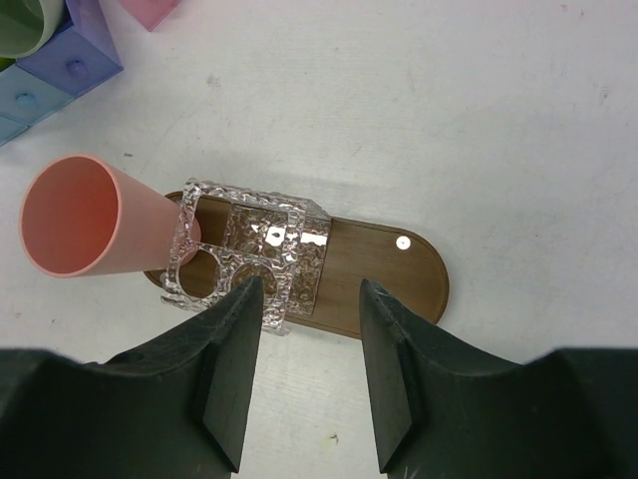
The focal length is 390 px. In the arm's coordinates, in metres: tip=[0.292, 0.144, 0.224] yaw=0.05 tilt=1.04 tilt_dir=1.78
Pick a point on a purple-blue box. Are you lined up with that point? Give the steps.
Purple-blue box: at (78, 59)
Where the gripper would land if lowered straight down: (372, 294)
Offset right in the picture ~ -0.309 m
Offset up in the picture ~ 0.251 m
Picture right, in the arm's axes = (cos(yaw), sin(yaw)) = (cos(0.05), sin(0.05)) = (0.999, 0.050)
Picture up, in the arm's axes = (-sin(yaw), cos(yaw)) = (-0.050, 0.999)
Move = offset right * picture right + offset up * picture up = -0.309 * (0.999, 0.050) + 0.251 * (-0.050, 0.999) = (-0.321, 0.235) m
Target = tip + move = (0.292, 0.144) + (-0.321, 0.235) = (-0.029, 0.379) m
Length of the move = sqrt((-0.321)**2 + 0.235**2) = 0.398 m
Lined up (within 0.02 m)? 0.398 >= 0.02, so no
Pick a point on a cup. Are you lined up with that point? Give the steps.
Cup: at (92, 220)
Where the gripper would land if lowered straight down: (372, 294)
Offset right in the picture ~ -0.224 m
Offset up in the picture ~ 0.060 m
Picture right, in the arm's axes = (cos(yaw), sin(yaw)) = (cos(0.05), sin(0.05)) = (0.999, 0.050)
Picture up, in the arm's axes = (-sin(yaw), cos(yaw)) = (-0.050, 0.999)
Move = offset right * picture right + offset up * picture up = -0.224 * (0.999, 0.050) + 0.060 * (-0.050, 0.999) = (-0.227, 0.049) m
Target = tip + move = (0.292, 0.144) + (-0.227, 0.049) = (0.065, 0.193) m
Length of the move = sqrt((-0.227)**2 + 0.049**2) = 0.232 m
Lined up (within 0.02 m)? 0.232 >= 0.02, so no
